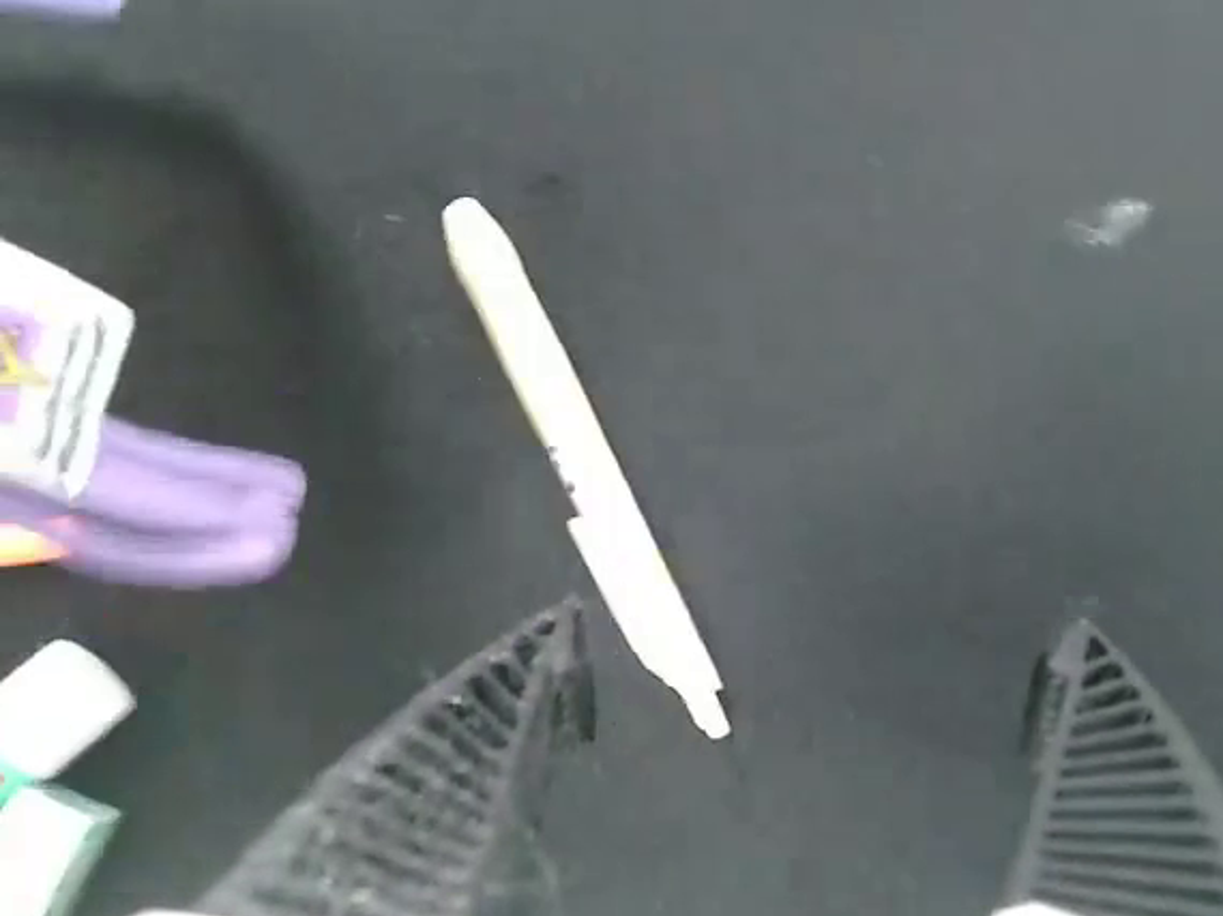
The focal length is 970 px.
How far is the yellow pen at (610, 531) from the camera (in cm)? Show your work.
Actual size ≈ 14.9 cm
Endpoints: (455, 203), (706, 734)
Size in the image = sqrt((706 - 455)^2 + (734 - 203)^2) = 587 px
Depth = focal length * actual size / size in the image = 970 * 14.9 / 587 = 24.6 cm
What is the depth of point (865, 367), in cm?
26.1
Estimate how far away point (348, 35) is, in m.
0.261
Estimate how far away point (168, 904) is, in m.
0.209
